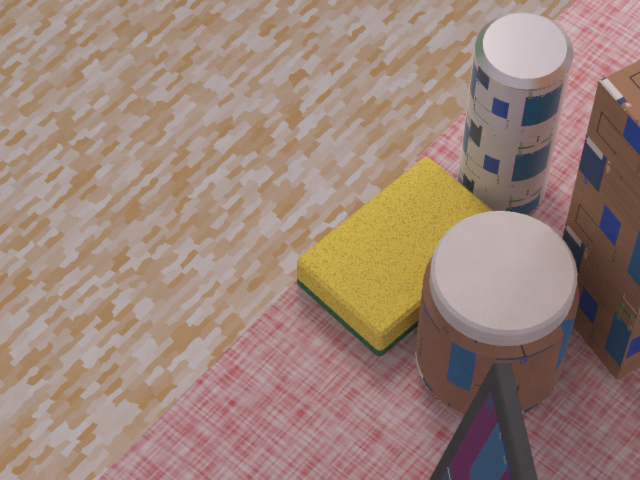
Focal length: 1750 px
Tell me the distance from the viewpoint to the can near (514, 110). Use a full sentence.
The depth at the can near (514, 110) is 94.5 centimetres.
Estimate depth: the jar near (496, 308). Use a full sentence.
The depth at the jar near (496, 308) is 89.6 centimetres.
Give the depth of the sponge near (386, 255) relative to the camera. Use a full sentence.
The distance from the camera to the sponge near (386, 255) is 99.5 centimetres.
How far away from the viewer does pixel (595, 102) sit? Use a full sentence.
The depth at pixel (595, 102) is 85.5 centimetres.
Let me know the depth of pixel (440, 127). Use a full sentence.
Looking through the camera, pixel (440, 127) is about 219.5 centimetres away.
